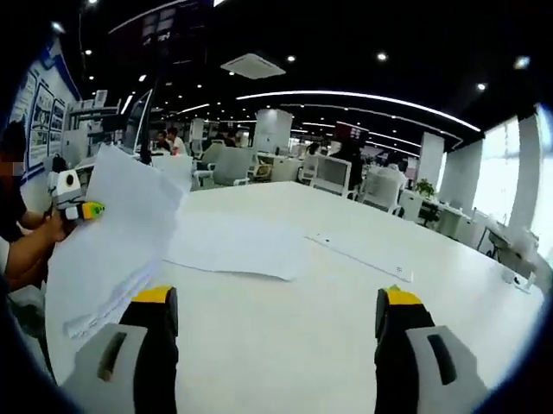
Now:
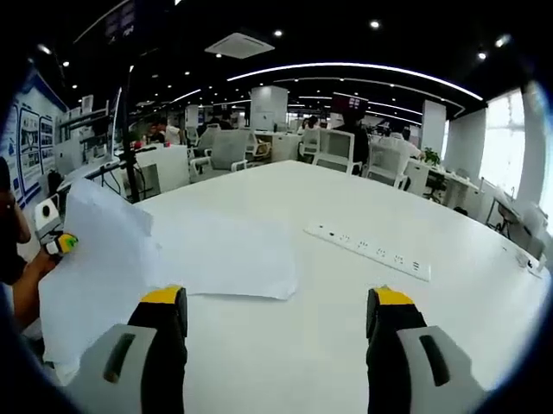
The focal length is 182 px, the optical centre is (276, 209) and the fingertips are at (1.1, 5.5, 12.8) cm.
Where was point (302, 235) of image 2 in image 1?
[304, 240]
